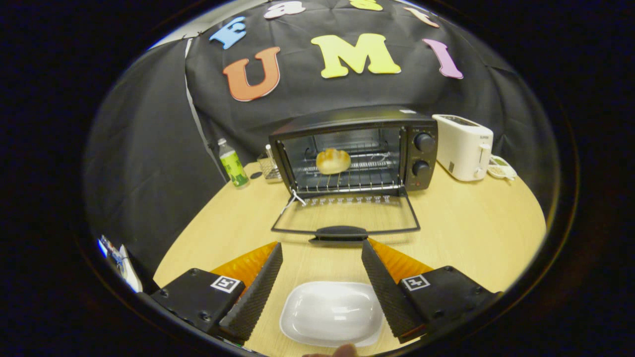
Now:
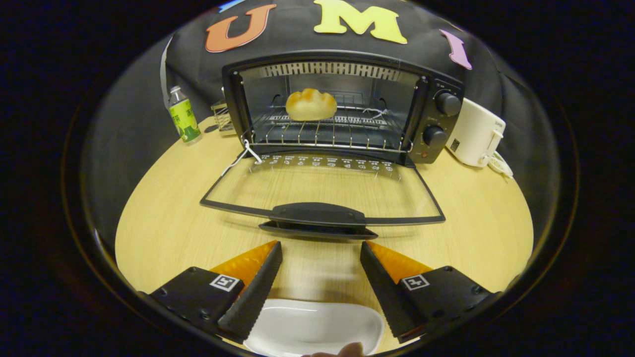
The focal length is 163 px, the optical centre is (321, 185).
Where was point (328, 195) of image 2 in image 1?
[350, 221]
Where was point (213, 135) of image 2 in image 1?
[260, 181]
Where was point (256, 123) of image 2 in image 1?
[296, 174]
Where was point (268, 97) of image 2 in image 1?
[302, 154]
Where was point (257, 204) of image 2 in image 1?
[305, 228]
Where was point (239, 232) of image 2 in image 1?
[292, 247]
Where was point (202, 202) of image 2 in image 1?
[268, 228]
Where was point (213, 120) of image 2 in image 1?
[257, 167]
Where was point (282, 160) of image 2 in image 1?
[318, 202]
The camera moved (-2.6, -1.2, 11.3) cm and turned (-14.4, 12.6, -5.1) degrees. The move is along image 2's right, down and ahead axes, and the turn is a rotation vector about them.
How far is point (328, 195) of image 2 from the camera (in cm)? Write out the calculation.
Match in image 1: (350, 221)
Lens distortion: too large to triangulate
Depth by eye ≈ 20.6 cm
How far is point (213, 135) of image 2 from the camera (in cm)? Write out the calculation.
Match in image 1: (260, 181)
Lens distortion: too large to triangulate
Depth by eye ≈ 36.4 cm
